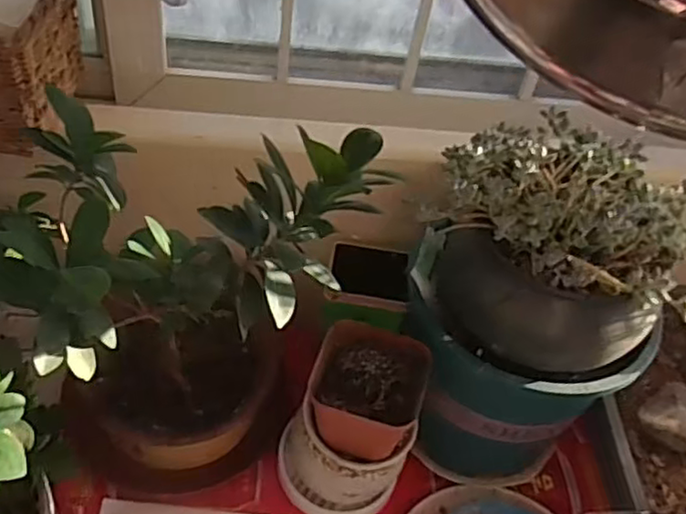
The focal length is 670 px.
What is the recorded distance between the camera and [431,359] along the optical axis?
2.063ft

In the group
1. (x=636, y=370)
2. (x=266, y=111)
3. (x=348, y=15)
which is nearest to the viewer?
(x=636, y=370)

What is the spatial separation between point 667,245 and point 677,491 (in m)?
0.334

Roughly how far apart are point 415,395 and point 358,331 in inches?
3.13

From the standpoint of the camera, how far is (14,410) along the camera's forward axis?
0.383 metres

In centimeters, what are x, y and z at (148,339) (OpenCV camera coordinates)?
(-19.4, 8.2, 66.0)

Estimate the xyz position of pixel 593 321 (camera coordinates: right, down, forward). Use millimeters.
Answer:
(196, 50, 546)

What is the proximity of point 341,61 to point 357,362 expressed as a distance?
1.212 ft

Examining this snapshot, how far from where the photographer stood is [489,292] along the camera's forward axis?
57.2 cm

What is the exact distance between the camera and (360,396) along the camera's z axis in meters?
0.614

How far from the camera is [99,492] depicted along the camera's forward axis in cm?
73.5

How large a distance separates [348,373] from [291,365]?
0.517 feet

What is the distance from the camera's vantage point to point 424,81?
0.837 meters

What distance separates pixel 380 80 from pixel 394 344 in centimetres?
33.4

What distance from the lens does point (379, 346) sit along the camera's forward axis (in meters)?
0.638

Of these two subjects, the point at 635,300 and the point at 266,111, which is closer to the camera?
the point at 635,300

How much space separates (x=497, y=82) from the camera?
0.825 meters

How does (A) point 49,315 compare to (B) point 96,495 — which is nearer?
(A) point 49,315

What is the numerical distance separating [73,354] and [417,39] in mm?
524

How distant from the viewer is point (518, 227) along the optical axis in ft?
1.736

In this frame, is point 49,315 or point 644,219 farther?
point 644,219

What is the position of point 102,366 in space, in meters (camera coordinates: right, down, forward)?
(-0.239, 0.110, 0.657)

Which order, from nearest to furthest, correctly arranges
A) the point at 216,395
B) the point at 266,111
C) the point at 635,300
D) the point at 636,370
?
the point at 635,300 → the point at 636,370 → the point at 216,395 → the point at 266,111
